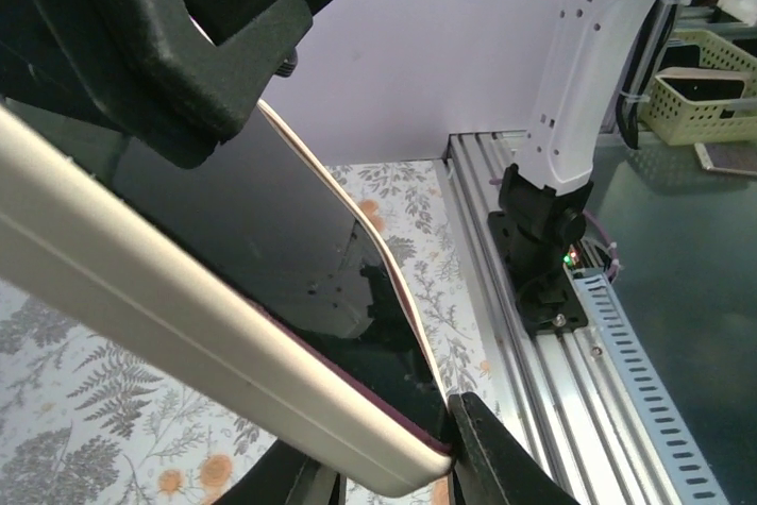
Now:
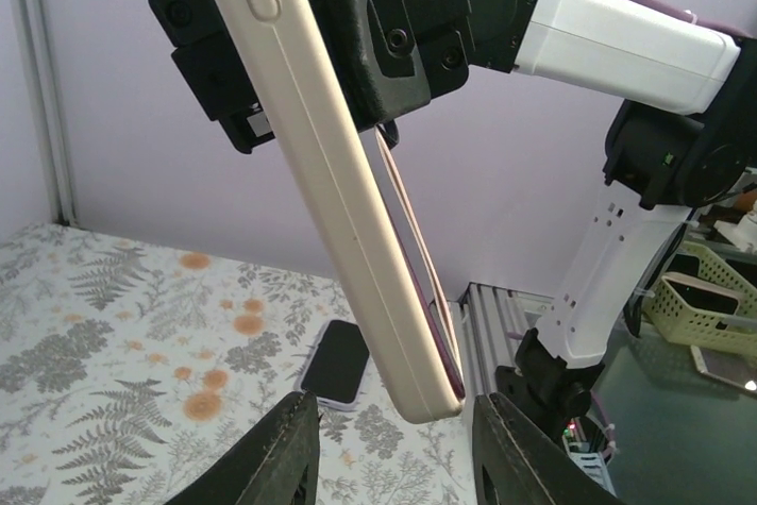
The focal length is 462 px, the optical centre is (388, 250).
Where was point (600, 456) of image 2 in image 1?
[604, 277]
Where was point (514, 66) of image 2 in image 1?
moved
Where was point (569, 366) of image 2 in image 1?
[558, 193]
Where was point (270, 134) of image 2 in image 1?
moved
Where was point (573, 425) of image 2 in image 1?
[574, 252]
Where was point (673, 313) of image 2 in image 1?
[672, 113]
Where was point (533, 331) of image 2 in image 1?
[512, 167]
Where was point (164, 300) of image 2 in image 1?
hidden
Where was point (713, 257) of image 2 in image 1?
[716, 40]
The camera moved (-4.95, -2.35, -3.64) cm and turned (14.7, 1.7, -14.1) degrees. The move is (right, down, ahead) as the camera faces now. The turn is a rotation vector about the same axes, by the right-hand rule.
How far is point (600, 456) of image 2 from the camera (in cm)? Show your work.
In image 1: (604, 277)
Lens distortion: small
Without the rotation = (604, 277) rotated by (-14.7, -1.7, 14.1) degrees = (572, 452)
Disparity in x = 572 - 600 = -28 px
Pixels from centre = 572 - 388 = 184 px
Depth = (focal length × move right - pixels from centre × move ahead) / disparity = (462 × (-4.95) - 184 × (-3.64)) / (-28) = (-2286.9 - (-669.76)) / (-28) = -1617.14 / (-28) = 57.8 cm
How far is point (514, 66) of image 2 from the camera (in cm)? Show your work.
In image 1: it moved, so can't triangulate
Depth by eye ≈ 26.7 cm
